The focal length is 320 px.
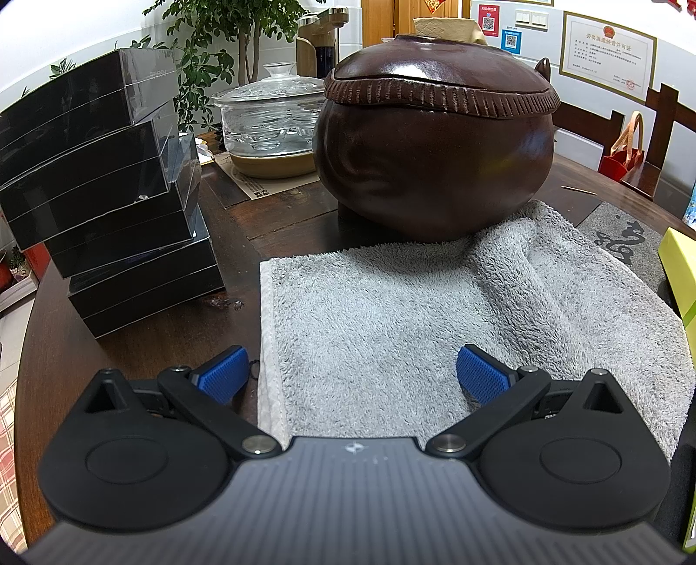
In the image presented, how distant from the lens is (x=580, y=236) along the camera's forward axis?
0.231 metres

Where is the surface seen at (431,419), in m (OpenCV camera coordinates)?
(0.033, 0.062, 0.125)

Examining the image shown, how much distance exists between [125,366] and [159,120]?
137 mm

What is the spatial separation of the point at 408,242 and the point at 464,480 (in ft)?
0.601

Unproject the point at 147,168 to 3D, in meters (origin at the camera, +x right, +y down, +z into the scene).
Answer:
(-0.099, -0.050, 0.126)

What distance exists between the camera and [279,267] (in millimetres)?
202

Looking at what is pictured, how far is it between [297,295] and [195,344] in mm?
66

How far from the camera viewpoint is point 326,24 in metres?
0.327

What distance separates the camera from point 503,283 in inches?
6.45

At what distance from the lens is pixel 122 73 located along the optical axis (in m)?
0.092

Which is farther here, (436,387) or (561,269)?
(561,269)

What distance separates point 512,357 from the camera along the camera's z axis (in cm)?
14.5

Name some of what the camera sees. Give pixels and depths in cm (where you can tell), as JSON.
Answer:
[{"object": "big brown lidded ceramic pot", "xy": [434, 144], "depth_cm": 15.9}, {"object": "glass lidded bowl", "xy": [269, 125]}, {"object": "grey towel", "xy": [434, 312], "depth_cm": 17.6}]

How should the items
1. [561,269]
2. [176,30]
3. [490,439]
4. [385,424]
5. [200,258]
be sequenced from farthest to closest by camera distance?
[176,30] > [561,269] > [200,258] > [385,424] > [490,439]

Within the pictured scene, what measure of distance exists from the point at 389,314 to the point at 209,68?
1586mm

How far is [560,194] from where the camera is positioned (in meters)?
0.333

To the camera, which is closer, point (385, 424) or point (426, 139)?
point (385, 424)

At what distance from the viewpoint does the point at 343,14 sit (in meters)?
0.287
